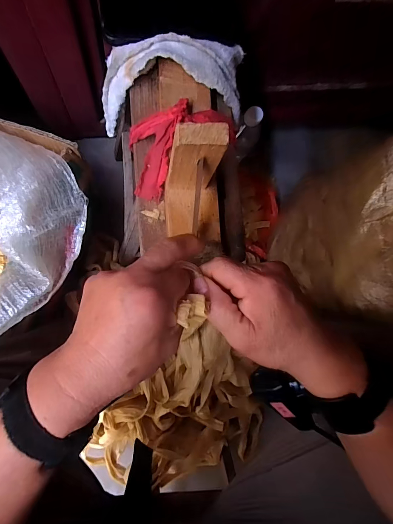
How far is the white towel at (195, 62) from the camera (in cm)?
37.2
